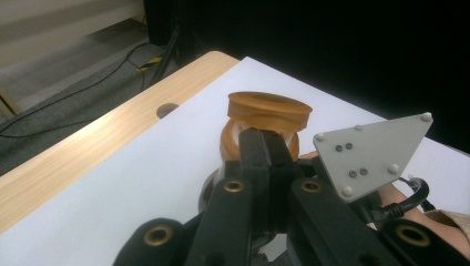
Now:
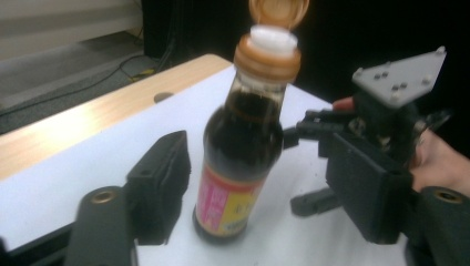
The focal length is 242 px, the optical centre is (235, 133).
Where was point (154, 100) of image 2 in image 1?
[158, 114]
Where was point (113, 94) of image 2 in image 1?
[116, 111]
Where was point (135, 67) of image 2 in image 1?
[142, 56]
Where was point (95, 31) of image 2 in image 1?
[99, 24]
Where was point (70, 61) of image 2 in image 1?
[78, 56]
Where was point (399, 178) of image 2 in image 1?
on the gripper
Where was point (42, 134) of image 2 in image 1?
[50, 165]
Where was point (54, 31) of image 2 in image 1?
[58, 29]
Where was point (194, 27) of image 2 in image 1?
[198, 10]
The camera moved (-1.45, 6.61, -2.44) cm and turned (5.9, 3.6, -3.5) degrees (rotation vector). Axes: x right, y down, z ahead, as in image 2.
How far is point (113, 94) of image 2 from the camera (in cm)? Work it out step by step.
Same point in image 1: (116, 111)
Lens distortion: small
Without the rotation = (116, 111) rotated by (-5.9, -3.6, 3.5) degrees = (98, 128)
Shift in y = 128 - 94 = 34 px
Pixels from centre = 128 - 133 = -5 px
Depth = (focal length * move down - pixels from centre * move ahead) / shift = (242 * 6.61 - (-5) * (-2.44)) / 34 = (1599.62 - 12.2) / 34 = 1587.42 / 34 = 46.7 cm
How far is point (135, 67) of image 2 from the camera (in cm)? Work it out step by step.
Same point in image 1: (142, 56)
Lens distortion: small
Without the rotation = (142, 56) rotated by (-5.9, -3.6, 3.5) degrees = (131, 75)
Shift in y = 75 - 67 = 8 px, too small to triangulate
Depth ≈ 177.3 cm
